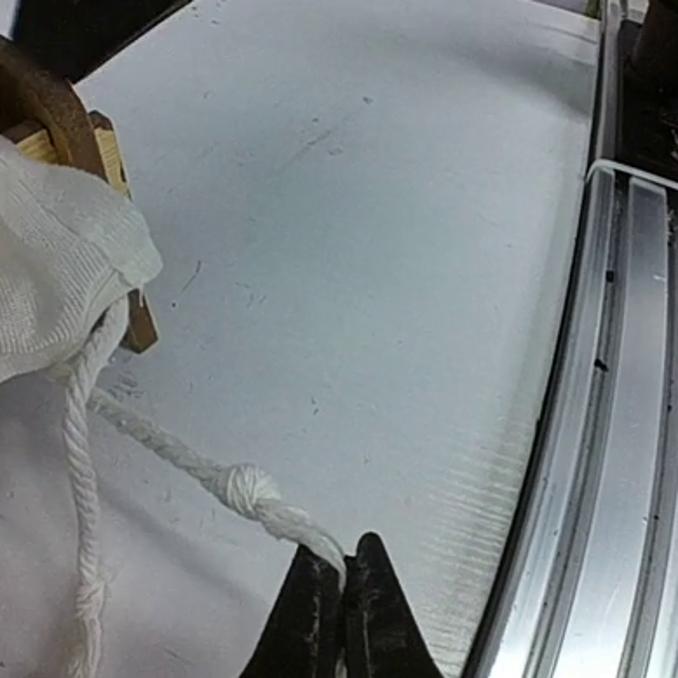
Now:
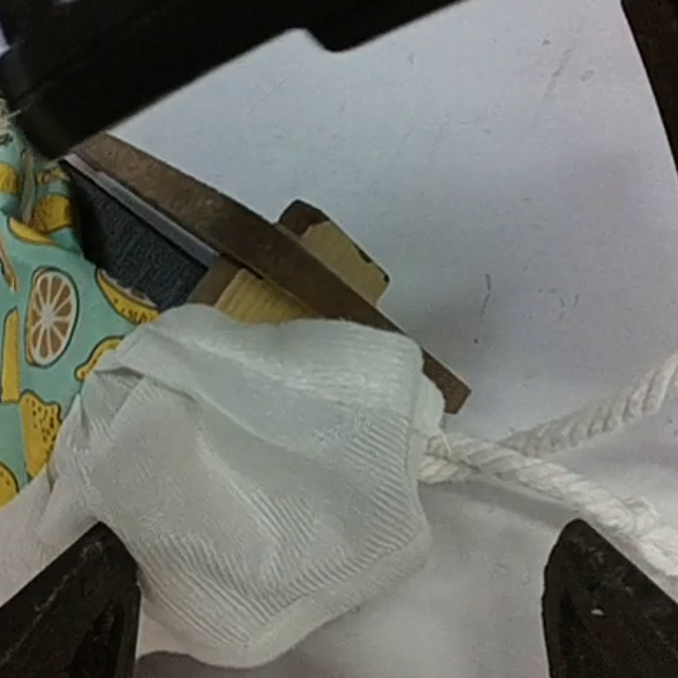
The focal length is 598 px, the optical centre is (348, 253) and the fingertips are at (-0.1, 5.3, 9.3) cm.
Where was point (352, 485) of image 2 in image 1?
[52, 286]
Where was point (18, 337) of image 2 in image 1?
out of view
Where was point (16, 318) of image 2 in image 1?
out of view
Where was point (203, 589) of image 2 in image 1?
out of view
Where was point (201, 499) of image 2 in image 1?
out of view
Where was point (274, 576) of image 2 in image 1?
out of view
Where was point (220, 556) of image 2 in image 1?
out of view
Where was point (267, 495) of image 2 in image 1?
out of view
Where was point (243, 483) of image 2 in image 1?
out of view
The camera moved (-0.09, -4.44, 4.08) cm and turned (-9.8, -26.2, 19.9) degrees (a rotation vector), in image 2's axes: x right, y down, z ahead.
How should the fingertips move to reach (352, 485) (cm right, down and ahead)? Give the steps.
In image 1: (52, 286)
Lens distortion: large, but it has little effect on this depth
Corrected for the turn = (52, 286) rotated by (9.8, 26.2, -19.9) degrees = (351, 230)
Disparity in y = 230 − 485 = -255 px
Pixels from centre = 230 − 253 = -23 px
Depth = (focal length × move down − pixels from centre × move ahead) ÷ disparity = (598 × (-4.44) − (-23) × 4.08) ÷ (-255) = (-2655.12 − (-93.84)) ÷ (-255) = -2561.28 ÷ (-255) = 10.0 cm
Right of the camera ≈ 0.1 cm
Down from the camera ≈ 4.1 cm
From the fingertips = (right, down, depth) − fingertips = (0.1, 4.1, 10.0) − (-0.1, 5.3, 9.3) = (0.2, -1.2, 0.7) cm
Between the fingers? maybe
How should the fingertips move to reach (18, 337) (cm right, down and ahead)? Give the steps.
In image 1: out of view, so can't triangulate
Depth by eye ≈ 12.5 cm
Right of the camera ≈ -7.8 cm
Down from the camera ≈ 2.0 cm
From the fingertips = (right, down, depth) − fingertips = (-7.8, 2.0, 12.5) − (-0.1, 5.3, 9.3) = (-7.7, -3.3, 3.2) cm
Between the fingers? no
